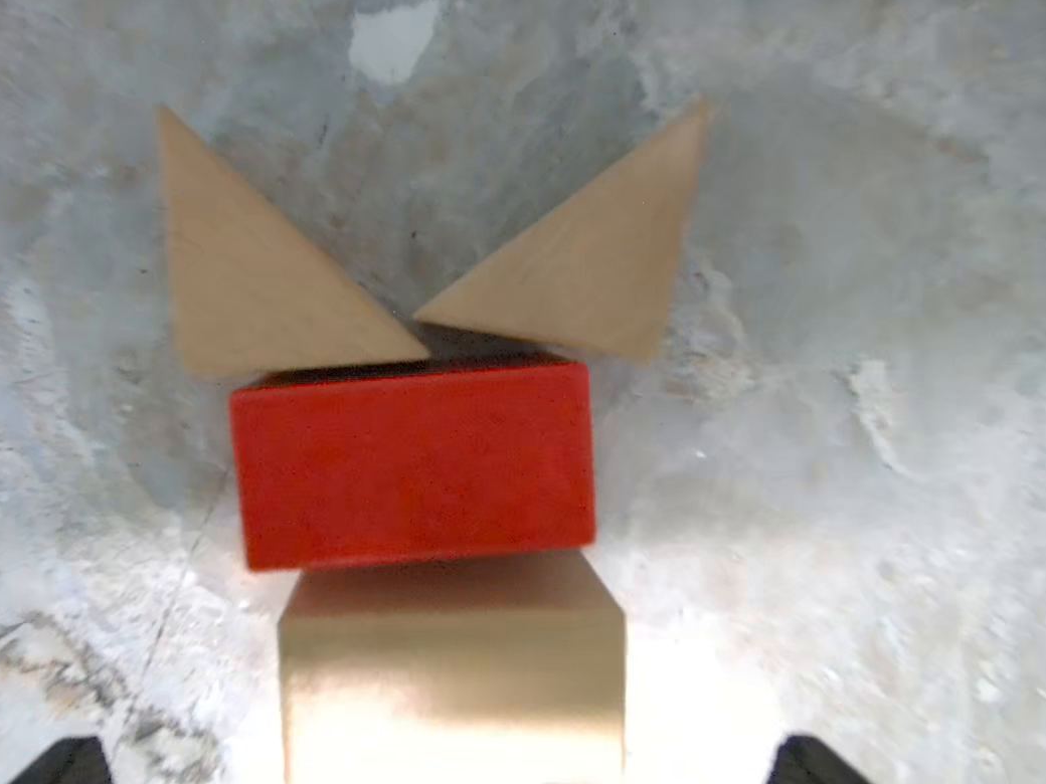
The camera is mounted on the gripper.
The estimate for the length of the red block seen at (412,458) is 2.3 inches.
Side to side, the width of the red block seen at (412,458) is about 1.2 inches.
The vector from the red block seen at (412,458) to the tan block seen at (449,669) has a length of 1.4 inches.
